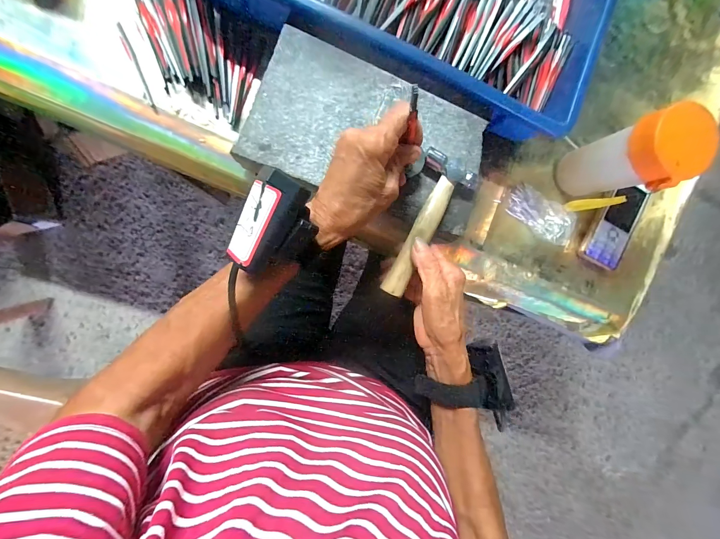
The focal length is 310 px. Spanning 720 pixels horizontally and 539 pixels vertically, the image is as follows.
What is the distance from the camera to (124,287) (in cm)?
80.1

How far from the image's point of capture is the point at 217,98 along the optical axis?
331 mm

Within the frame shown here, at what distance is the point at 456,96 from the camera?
0.346 metres

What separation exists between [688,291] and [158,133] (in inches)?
62.75

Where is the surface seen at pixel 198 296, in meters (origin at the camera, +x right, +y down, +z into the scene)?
(-0.125, 0.021, 0.241)

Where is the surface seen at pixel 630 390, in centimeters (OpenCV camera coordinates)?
(99.5, 44.6, 115.2)

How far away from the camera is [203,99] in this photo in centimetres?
33.7

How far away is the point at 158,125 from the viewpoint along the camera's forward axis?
0.333 meters

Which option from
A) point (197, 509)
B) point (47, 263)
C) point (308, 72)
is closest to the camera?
point (197, 509)

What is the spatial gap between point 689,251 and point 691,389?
577 mm

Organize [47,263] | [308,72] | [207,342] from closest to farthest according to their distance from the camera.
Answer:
[207,342], [308,72], [47,263]

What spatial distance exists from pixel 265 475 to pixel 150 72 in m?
0.389

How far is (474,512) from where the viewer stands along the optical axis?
288mm

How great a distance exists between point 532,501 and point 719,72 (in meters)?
1.269

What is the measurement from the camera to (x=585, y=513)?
1.186m

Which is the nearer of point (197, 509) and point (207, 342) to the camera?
point (197, 509)

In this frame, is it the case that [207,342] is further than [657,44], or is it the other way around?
[657,44]

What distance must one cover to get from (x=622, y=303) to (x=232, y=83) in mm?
572

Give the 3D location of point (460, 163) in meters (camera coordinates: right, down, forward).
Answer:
(0.100, -0.106, 0.312)

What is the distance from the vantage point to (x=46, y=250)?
0.763 meters

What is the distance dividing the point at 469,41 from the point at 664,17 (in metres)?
0.320

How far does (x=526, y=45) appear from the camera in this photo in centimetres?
34.1
